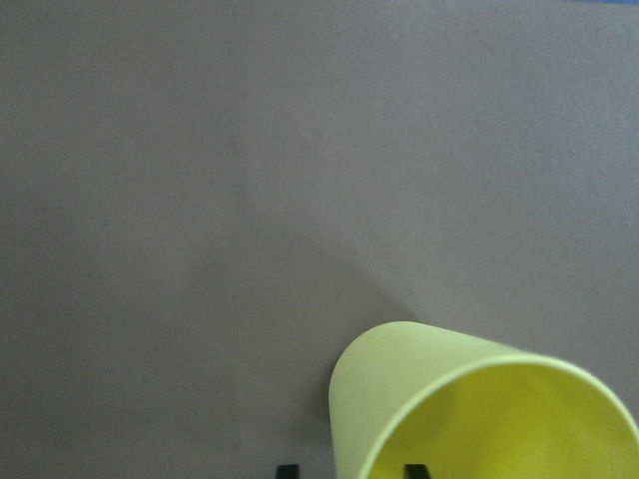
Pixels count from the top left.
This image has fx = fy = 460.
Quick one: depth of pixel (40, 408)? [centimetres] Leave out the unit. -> 16.4
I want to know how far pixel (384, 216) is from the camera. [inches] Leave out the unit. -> 7.5
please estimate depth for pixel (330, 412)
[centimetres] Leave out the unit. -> 17.5
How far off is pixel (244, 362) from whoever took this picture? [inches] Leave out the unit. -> 7.0
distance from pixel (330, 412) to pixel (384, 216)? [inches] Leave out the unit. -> 3.1
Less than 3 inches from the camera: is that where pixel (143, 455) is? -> No.
